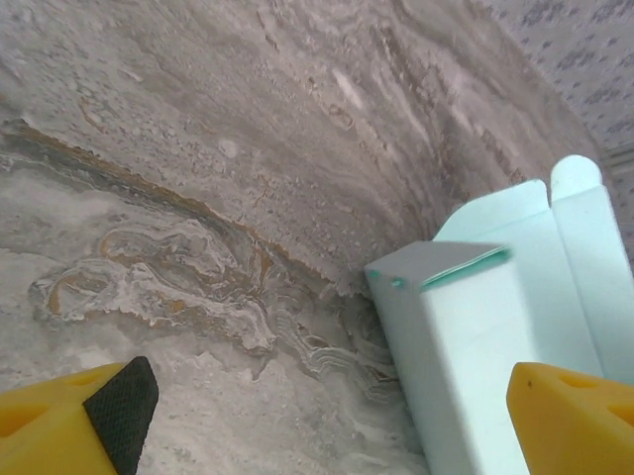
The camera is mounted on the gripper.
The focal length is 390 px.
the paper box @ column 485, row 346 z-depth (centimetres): 16.8
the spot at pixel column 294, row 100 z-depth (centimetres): 23.9
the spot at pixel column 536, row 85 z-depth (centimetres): 54.3
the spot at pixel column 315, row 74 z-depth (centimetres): 25.6
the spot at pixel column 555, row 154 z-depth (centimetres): 53.5
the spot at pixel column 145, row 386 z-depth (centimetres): 9.0
